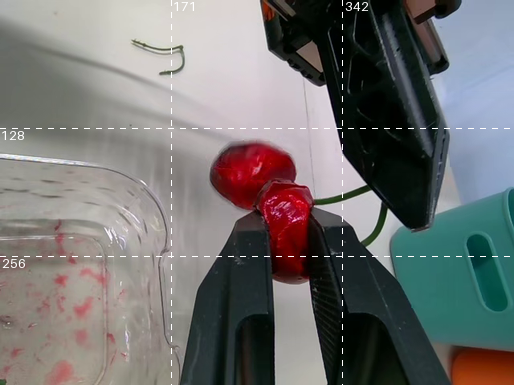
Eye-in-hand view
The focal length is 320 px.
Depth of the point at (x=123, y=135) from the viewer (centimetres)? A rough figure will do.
26 cm.
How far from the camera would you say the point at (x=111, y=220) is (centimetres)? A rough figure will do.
23 cm.
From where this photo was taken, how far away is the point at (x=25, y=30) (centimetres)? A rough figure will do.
24 cm.
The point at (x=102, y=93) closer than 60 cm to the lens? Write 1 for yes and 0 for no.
1
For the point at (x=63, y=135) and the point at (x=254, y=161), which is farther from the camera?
The point at (x=63, y=135).
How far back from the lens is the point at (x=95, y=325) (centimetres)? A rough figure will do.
21 cm.
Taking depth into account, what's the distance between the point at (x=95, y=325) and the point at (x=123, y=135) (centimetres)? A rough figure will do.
14 cm.
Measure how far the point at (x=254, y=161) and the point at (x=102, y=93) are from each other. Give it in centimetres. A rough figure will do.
21 cm.
